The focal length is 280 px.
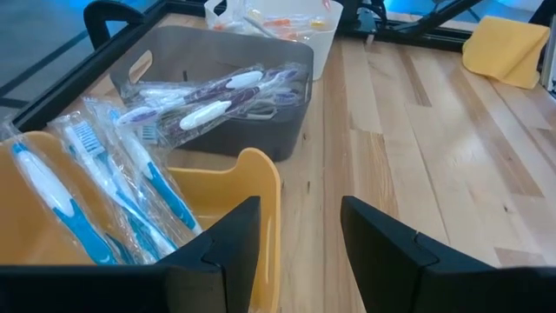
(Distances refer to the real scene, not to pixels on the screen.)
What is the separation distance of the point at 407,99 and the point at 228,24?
28.8 cm

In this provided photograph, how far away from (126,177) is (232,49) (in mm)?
222

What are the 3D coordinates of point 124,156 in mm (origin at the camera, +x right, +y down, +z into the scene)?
(-118, -2, 213)

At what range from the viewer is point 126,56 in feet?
0.968

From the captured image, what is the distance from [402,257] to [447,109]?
436 millimetres

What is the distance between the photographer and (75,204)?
19.0 cm

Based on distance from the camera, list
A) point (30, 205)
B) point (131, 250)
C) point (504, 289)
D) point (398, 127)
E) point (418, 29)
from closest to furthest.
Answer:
point (504, 289), point (131, 250), point (30, 205), point (398, 127), point (418, 29)

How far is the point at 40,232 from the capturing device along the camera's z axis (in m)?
0.229

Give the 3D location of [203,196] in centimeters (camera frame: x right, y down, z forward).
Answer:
(-6.7, 3.2, 24.7)

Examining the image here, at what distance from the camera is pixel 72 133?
0.665 ft

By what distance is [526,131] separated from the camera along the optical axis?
0.402 m

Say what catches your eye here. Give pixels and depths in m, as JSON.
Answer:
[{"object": "yellow bin", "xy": [261, 174], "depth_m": 0.214}]

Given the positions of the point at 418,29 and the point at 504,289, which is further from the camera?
the point at 418,29

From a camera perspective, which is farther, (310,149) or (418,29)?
(418,29)

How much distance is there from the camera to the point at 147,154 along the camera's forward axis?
22.0cm

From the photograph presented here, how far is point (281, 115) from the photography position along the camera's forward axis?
0.288 metres

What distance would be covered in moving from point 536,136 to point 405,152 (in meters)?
0.216

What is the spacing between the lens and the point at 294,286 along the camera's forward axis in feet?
0.745
